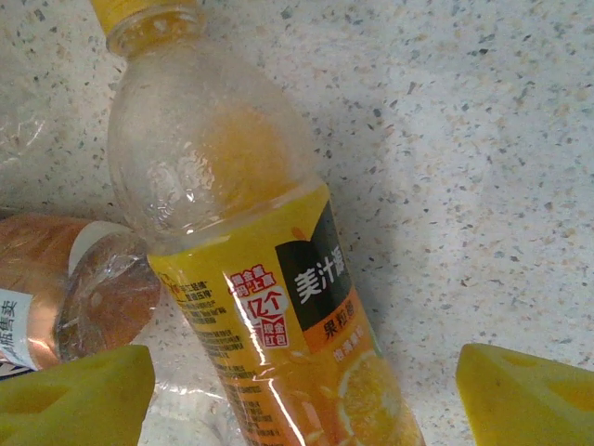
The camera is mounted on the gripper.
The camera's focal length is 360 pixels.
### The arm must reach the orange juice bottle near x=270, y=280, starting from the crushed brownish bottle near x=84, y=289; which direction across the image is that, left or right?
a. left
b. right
b. right

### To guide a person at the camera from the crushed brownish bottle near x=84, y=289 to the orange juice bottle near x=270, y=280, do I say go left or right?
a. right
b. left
a. right

